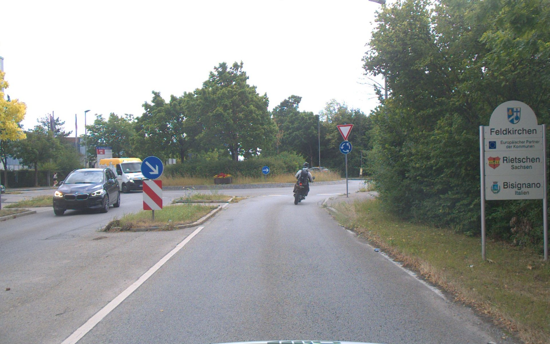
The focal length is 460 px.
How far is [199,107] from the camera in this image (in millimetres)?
36560

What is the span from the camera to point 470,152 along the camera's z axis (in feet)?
30.3

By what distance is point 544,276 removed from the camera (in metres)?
6.75

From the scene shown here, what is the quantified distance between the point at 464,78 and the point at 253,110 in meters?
26.6

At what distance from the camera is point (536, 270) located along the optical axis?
7159 millimetres

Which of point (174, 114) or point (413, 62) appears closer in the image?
point (413, 62)

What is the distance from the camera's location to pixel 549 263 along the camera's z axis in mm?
7362

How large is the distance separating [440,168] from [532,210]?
260cm

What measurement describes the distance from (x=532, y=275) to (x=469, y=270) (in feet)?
2.87

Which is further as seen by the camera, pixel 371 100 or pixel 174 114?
pixel 174 114

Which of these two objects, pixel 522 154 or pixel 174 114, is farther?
pixel 174 114

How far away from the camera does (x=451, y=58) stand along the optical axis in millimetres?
10027

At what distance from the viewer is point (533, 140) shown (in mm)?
7777

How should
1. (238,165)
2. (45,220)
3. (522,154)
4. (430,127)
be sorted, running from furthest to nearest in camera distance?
(238,165)
(45,220)
(430,127)
(522,154)

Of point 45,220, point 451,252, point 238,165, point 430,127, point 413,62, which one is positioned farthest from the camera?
point 238,165

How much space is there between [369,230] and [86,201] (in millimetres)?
10510

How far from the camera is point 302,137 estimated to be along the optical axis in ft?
210

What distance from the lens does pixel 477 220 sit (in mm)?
9868

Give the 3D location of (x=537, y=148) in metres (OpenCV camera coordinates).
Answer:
(4.33, -0.34, 7.76)

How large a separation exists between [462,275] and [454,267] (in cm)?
42

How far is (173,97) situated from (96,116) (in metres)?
24.2

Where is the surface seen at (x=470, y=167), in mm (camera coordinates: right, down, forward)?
(3893, -29, 9445)

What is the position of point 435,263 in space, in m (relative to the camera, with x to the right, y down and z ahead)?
(2.41, 1.40, 7.17)
